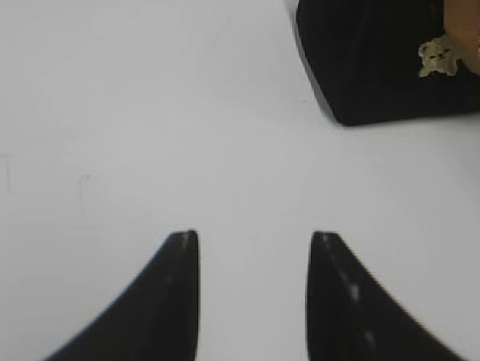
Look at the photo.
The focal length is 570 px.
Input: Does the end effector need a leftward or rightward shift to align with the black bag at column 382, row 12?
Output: right
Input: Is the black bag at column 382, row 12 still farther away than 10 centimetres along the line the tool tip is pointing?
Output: yes
